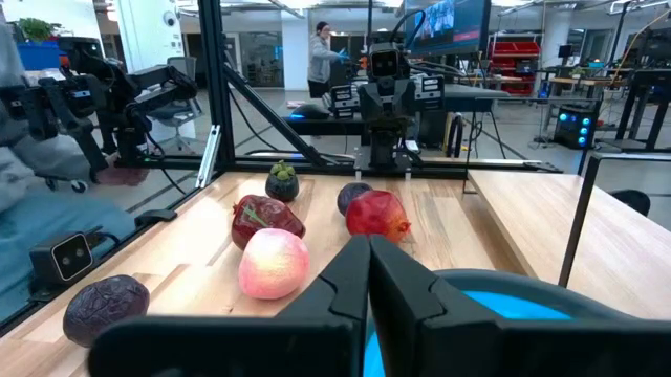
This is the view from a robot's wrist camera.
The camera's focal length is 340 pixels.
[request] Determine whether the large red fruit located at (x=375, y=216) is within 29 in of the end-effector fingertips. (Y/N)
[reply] Y
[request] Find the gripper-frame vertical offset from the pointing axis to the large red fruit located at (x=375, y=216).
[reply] down 5.0 in
